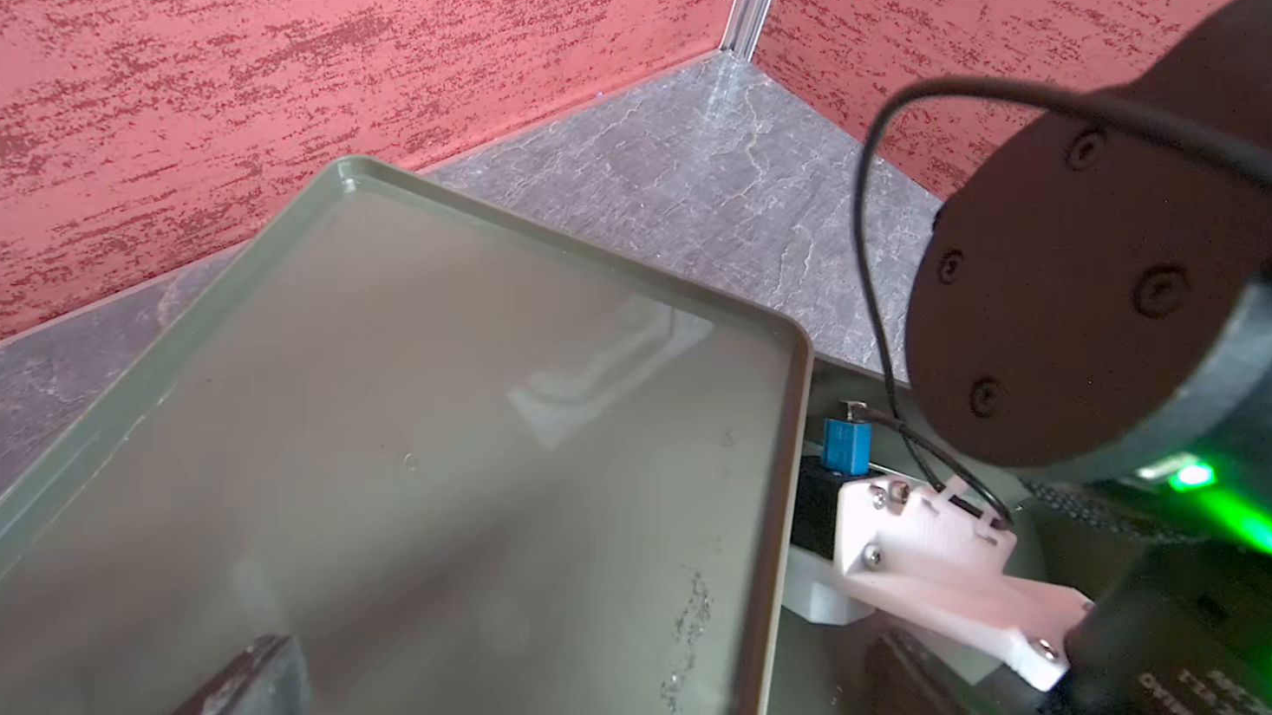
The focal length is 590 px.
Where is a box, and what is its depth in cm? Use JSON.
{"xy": [387, 399], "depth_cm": 18.7}
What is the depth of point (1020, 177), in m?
0.102
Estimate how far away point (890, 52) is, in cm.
66.9
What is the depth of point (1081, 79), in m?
0.550
